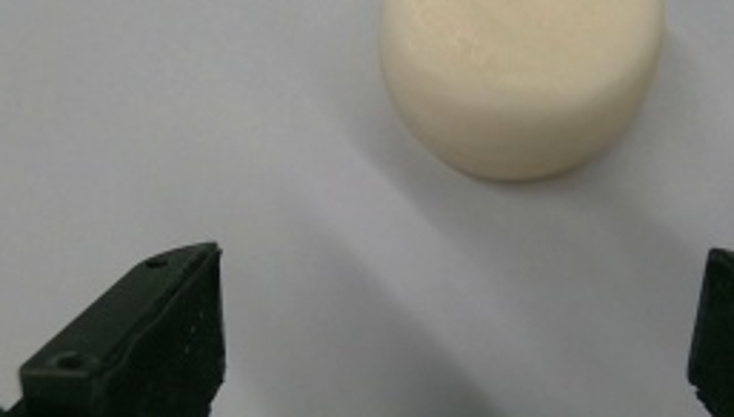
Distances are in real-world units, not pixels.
how far away is the spot at pixel (495, 67) from the spot at pixel (224, 164)
Answer:
75 mm
Assess if the spot at pixel (558, 287) is at a larger distance from the camera than the spot at pixel (164, 398). Answer yes or no.
Answer:
yes
Please report the distance between the lens and the spot at pixel (155, 141).
Answer:
Somewhere near 170 mm.
